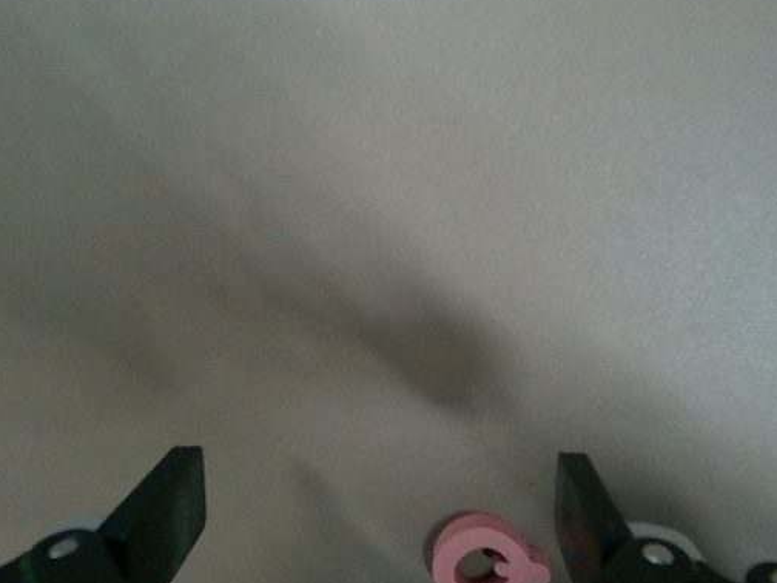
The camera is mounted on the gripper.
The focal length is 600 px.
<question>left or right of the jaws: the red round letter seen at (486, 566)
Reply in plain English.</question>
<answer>Right, as far as I can tell.</answer>
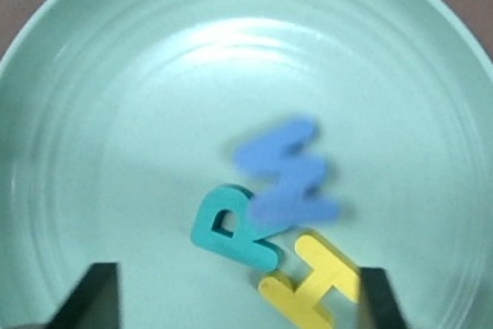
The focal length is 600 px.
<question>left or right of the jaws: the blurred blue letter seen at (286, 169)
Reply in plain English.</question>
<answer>Right, as far as I can tell.</answer>
